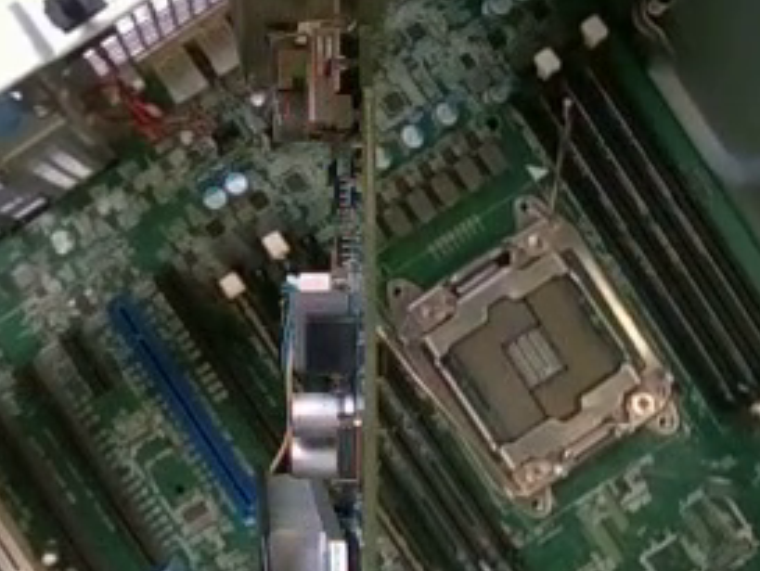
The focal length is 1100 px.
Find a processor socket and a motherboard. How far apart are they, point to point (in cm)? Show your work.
Processor socket: pixel (527, 349), depth ~ 39.9 cm
Motherboard: pixel (638, 488), depth ~ 40.1 cm
Difference across the image ~ 6.6 cm
Depth difference = 40.1 - 39.9 = 0.2 cm
Total distance = sqrt(difference across the image**2 + depth difference**2) = sqrt(6.6**2 + 0.2**2) = 6.6 cm
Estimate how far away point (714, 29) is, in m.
0.34
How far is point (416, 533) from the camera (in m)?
0.40
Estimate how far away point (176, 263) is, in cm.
40.0
